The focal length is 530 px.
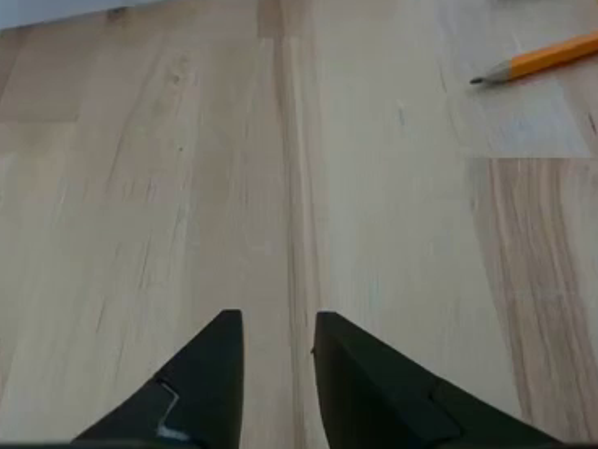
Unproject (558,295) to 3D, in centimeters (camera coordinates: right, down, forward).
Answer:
(7.3, 2.0, 16.0)

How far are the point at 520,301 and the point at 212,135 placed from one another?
112 millimetres

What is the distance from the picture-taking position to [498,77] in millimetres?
209

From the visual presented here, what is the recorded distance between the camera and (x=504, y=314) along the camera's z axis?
155 mm

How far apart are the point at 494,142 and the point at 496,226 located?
0.036 metres

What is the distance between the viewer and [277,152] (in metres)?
0.184

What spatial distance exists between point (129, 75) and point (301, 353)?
129 mm

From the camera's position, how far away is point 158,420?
0.061m

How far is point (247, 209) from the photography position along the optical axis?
17.0 centimetres

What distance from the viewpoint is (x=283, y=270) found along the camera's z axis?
0.519 ft

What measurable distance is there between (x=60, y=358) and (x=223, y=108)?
10.5 centimetres

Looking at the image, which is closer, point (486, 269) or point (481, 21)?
point (486, 269)

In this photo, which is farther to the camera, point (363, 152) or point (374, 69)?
point (374, 69)

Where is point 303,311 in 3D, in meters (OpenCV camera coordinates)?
(0.001, 0.025, 0.151)

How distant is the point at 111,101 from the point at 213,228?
7.1cm

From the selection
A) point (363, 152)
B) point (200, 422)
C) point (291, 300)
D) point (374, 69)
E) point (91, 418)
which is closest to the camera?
point (200, 422)

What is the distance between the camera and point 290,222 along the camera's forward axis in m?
0.168

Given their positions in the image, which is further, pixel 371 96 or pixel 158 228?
pixel 371 96

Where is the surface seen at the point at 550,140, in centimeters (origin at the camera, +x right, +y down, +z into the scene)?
(8.5, -2.9, 19.4)

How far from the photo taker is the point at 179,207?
6.62 inches

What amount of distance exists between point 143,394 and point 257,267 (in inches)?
3.63

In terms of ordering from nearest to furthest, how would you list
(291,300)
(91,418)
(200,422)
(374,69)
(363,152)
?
(200,422), (91,418), (291,300), (363,152), (374,69)

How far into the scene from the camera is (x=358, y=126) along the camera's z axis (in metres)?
0.193
